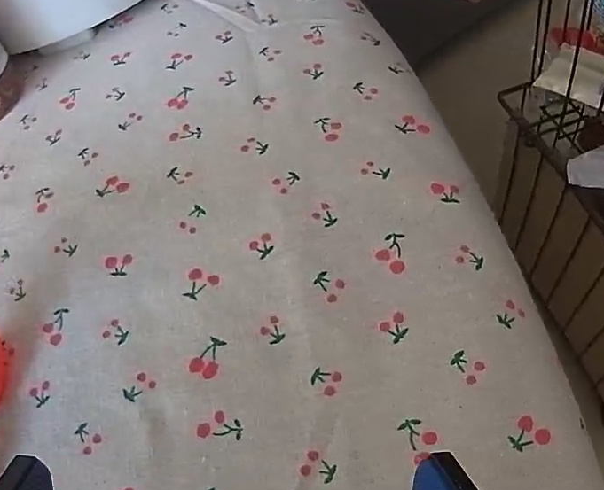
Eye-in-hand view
**How far would I have to move to get from the surface at <18, 29> to the surface at <30, 447> in a straight line? Roughly is fine.**
26 cm

**Estimate depth: the surface at <520, 109>. Roughly is fine.**
39 cm

**Which is closest to the camera between the surface at <474, 196> and the surface at <30, 447>?**
The surface at <30, 447>

**Depth check: which is nearer the camera, the surface at <265, 19> or the surface at <401, 395>?**
The surface at <401, 395>

